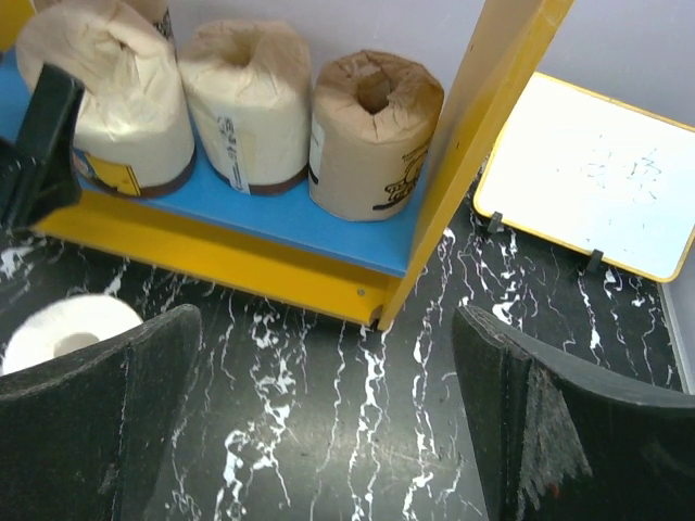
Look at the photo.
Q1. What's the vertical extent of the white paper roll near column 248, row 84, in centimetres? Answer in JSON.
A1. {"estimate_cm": 26.8}

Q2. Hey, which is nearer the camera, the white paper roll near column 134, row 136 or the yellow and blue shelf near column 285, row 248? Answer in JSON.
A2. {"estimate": "white paper roll"}

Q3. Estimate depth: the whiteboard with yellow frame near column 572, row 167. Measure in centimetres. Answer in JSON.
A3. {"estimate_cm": 58.5}

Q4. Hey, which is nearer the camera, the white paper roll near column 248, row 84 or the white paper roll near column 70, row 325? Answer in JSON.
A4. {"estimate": "white paper roll near column 248, row 84"}

